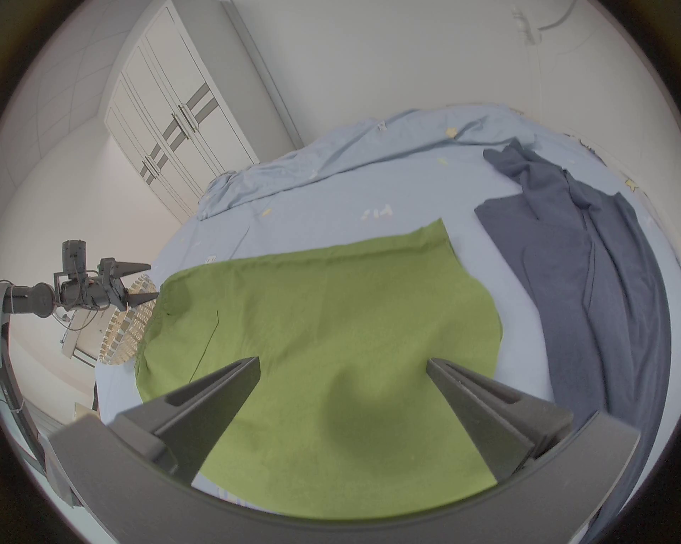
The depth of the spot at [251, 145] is 0.934 m.
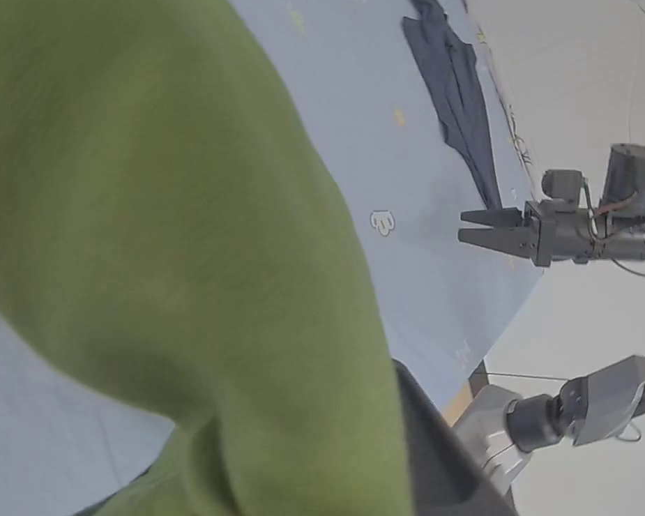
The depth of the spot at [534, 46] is 0.897 m.
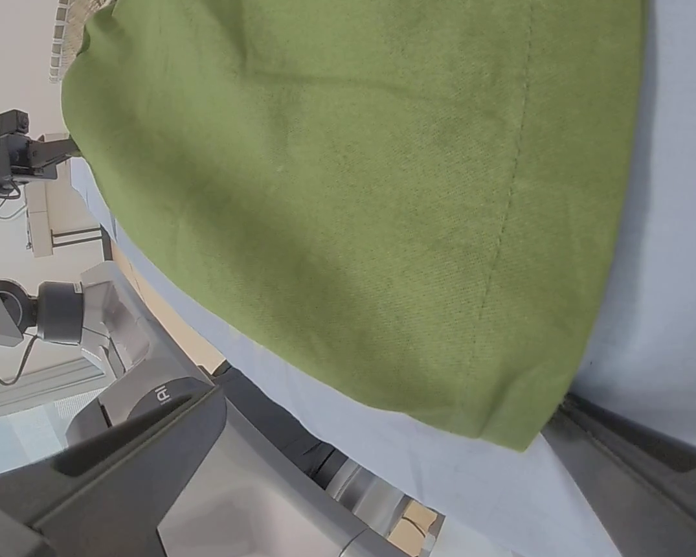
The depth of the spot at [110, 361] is 0.395 m.
